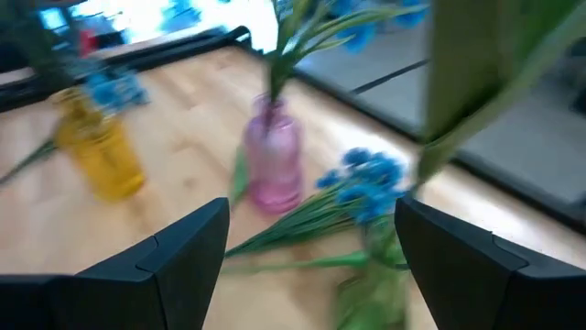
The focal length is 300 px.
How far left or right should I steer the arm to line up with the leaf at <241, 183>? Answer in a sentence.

The lateral move that lines the hand up with the leaf at <241, 183> is 7.1 cm to the left.

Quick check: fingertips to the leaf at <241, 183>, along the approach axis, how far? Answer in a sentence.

Looking down the gripper's axis, the fingertips are behind the leaf at <241, 183> by 23.2 cm.

